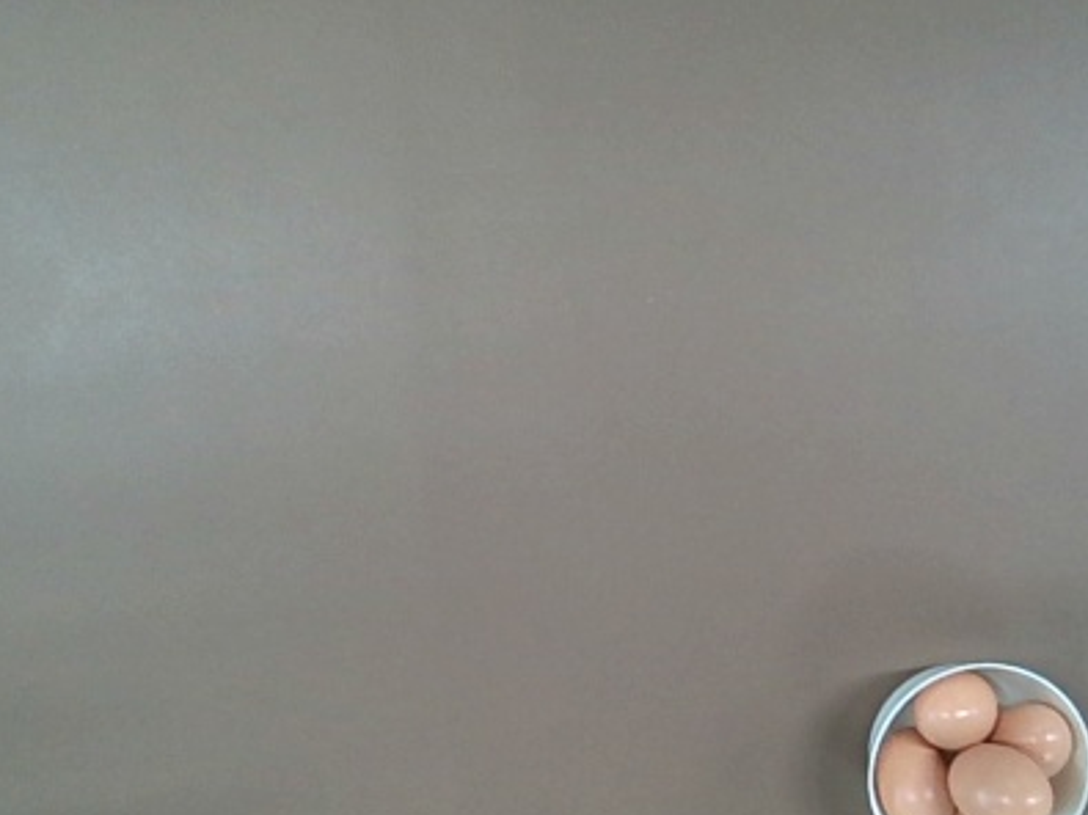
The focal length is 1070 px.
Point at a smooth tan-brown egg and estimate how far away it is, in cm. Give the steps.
Location: (913, 772)
Endpoints: (876, 789), (945, 779)
Apparent size = √((945 - 876)² + (789 - 779)²) = 70 px
True size ≈ 3.5 cm
Depth = focal length · true size / apparent size = 1070 · 3.5 / 70 = 53.5 cm
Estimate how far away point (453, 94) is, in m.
0.543
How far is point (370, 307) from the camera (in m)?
0.555
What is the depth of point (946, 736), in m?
0.548
